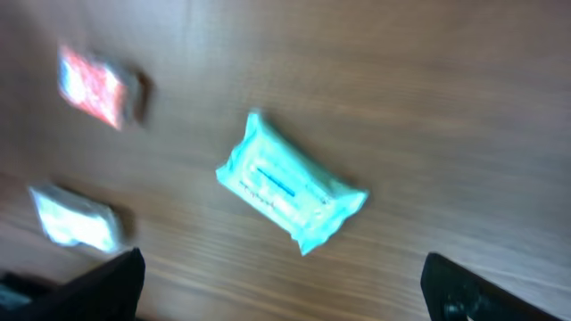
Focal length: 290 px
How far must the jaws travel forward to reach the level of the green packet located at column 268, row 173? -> 0.168 m
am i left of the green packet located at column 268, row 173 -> no
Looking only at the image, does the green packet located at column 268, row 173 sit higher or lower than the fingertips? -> higher
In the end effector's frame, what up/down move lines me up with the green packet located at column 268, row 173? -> down: 0.053 m
